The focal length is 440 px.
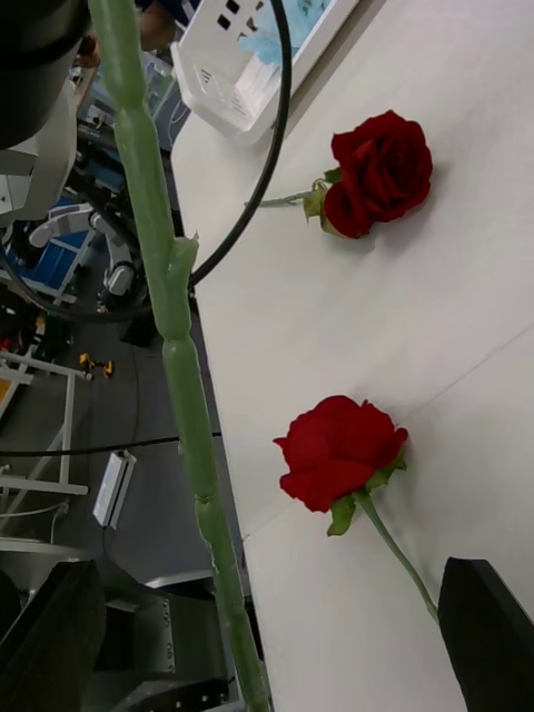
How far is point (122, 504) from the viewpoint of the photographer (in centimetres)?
238.8

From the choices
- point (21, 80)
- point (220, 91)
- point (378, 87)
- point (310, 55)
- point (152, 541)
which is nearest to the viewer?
point (21, 80)

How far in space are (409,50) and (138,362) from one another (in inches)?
101.77

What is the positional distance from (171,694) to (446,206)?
0.637 meters

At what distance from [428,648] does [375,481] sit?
99 mm

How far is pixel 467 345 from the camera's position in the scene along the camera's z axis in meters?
0.291

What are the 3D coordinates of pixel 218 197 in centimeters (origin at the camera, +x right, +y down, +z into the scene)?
(-6.8, -25.5, 69.6)

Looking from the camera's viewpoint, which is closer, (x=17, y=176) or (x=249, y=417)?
(x=17, y=176)

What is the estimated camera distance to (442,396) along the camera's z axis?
295mm

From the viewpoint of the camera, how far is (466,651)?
0.089 m

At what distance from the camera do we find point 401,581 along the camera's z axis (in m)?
0.281

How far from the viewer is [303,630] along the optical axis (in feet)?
1.082

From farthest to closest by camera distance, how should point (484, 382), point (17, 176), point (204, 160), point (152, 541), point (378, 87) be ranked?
point (152, 541) > point (204, 160) > point (378, 87) > point (484, 382) > point (17, 176)

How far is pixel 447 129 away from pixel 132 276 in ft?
8.316

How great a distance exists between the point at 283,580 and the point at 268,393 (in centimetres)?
17.2

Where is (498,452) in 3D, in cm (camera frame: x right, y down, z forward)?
(14.0, 5.6, 25.6)

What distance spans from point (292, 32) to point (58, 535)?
3.368 m

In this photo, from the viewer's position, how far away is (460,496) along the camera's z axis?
0.267 m

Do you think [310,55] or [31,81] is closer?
[31,81]

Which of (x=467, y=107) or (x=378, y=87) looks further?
(x=378, y=87)

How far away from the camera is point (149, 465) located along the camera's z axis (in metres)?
2.272

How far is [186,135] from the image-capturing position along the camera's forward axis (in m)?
0.932

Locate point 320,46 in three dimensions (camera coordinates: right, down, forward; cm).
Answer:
(7.1, -37.0, 51.4)
